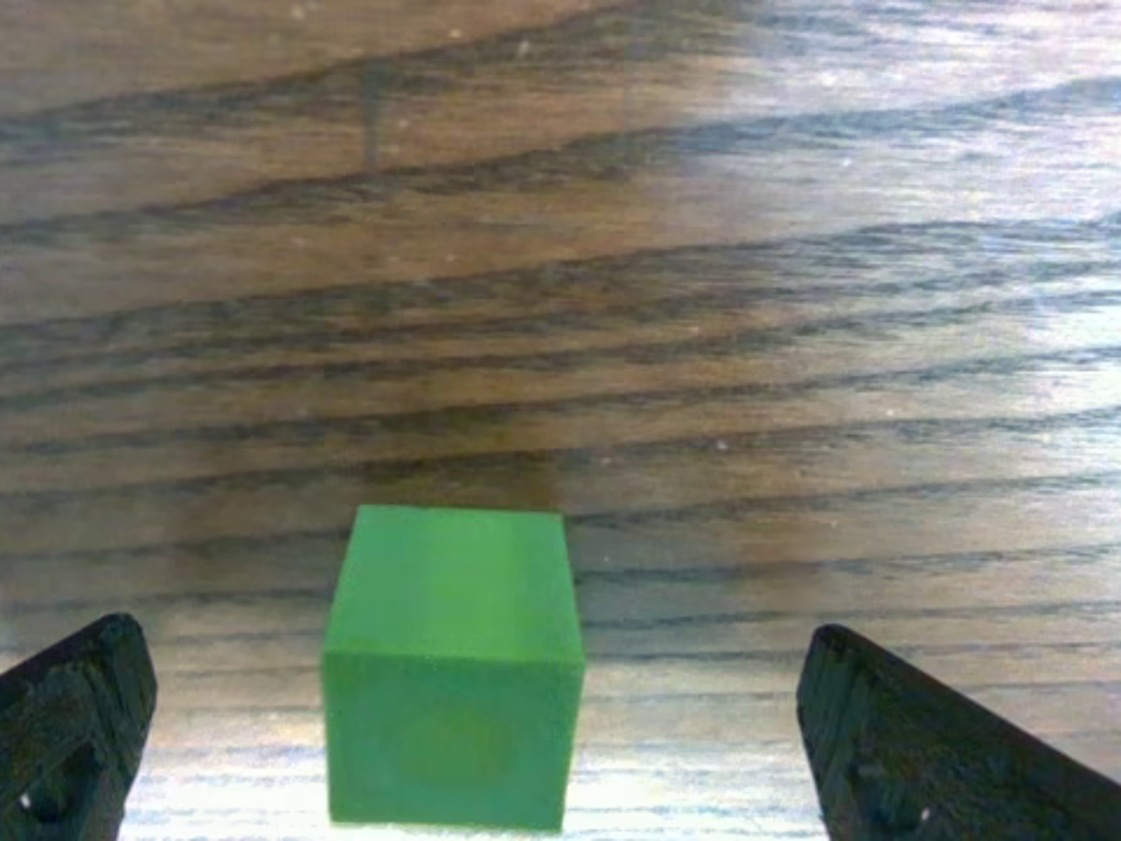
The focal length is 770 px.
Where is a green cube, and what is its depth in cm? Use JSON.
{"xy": [444, 666], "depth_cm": 7.4}
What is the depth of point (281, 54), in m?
0.074
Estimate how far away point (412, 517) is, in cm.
9.4
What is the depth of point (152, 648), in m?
0.107
